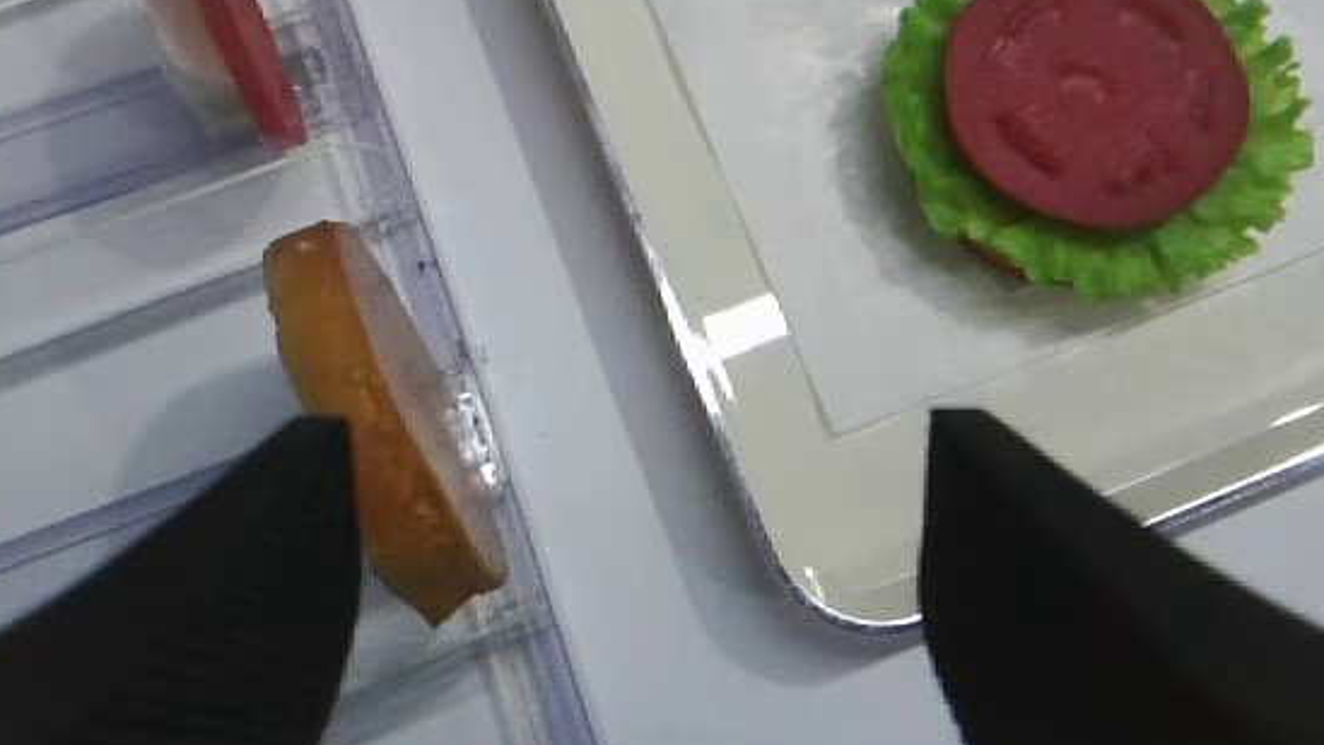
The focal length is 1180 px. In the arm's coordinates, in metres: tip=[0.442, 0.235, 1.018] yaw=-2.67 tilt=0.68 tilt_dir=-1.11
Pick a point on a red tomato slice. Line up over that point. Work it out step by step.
Red tomato slice: at (1098, 95)
Spot straight below the gripper: (623, 554)
Error right in the picture: about 0.132 m
Error up in the picture: about 0.120 m
Picture right, in the arm's axes = (cos(yaw), sin(yaw)) = (cos(-2.67), sin(-2.67)) = (-0.891, -0.454)
Picture up, in the arm's axes = (-sin(yaw), cos(yaw)) = (0.454, -0.891)
Move = error right * picture right + error up * picture up = 0.132 * (-0.891, -0.454) + 0.120 * (0.454, -0.891) = (-0.063, -0.167) m
Target = tip + move = (0.442, 0.235) + (-0.063, -0.167) = (0.379, 0.068) m
Length of the move = sqrt((-0.063)^2 + (-0.167)^2) = 0.178 m
Lined up to begin with (within 0.02 m)? 0.178 >= 0.02, so no
